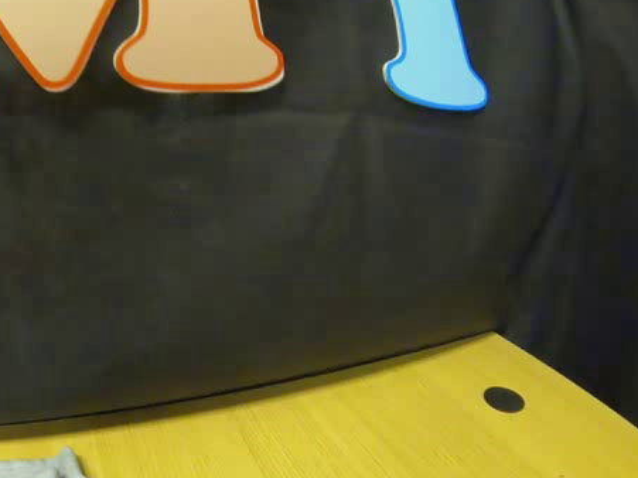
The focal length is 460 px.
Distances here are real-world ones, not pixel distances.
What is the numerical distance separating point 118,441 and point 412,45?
0.54m

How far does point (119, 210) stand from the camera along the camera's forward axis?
32.4cm

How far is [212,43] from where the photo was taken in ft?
1.06

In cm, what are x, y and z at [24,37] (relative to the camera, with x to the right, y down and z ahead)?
(-18.4, -17.5, 24.1)

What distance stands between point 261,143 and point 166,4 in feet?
0.49

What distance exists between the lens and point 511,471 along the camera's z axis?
1.325ft

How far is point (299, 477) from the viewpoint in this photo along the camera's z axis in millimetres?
362

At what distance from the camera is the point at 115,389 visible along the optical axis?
1.186 feet

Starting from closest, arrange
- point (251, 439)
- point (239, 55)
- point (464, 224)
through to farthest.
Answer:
point (239, 55), point (251, 439), point (464, 224)

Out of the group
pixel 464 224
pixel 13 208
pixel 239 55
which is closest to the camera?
pixel 13 208

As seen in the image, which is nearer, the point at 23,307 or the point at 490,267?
the point at 23,307

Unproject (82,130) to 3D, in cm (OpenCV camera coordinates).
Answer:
(-16.4, -9.7, 29.2)

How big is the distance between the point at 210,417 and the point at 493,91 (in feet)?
1.78

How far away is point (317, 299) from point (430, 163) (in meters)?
0.20

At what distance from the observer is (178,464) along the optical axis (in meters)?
0.34

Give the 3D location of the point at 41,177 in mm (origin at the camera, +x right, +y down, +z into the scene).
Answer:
(-197, -60, 285)

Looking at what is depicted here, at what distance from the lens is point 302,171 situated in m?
0.39

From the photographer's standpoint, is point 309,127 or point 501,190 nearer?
point 309,127

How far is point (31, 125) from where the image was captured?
0.886ft

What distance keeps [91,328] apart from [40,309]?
1.92 inches

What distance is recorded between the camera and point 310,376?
0.51m

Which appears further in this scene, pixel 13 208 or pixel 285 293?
pixel 285 293

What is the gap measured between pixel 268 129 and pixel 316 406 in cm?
32.2
